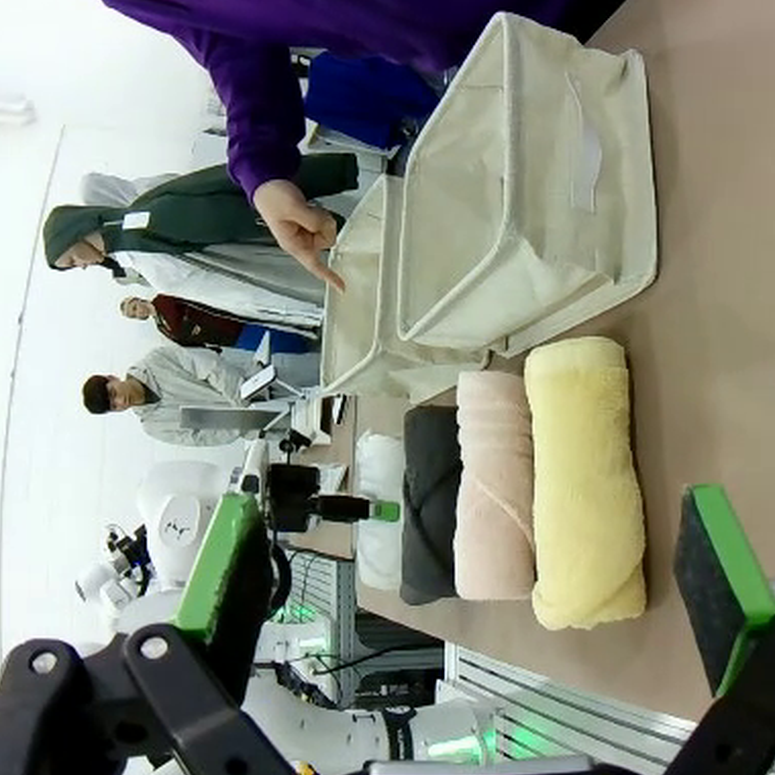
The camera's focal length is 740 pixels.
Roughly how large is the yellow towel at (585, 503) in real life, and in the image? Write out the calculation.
True span ≈ 21.0 cm
Opposite edges: (580, 339), (590, 626)
Apparent span = √((590 − 580)² + (626 − 339)²) = 287 px
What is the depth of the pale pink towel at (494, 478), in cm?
68.1
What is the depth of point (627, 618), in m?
0.522
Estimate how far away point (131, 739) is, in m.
0.087
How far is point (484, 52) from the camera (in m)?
0.613
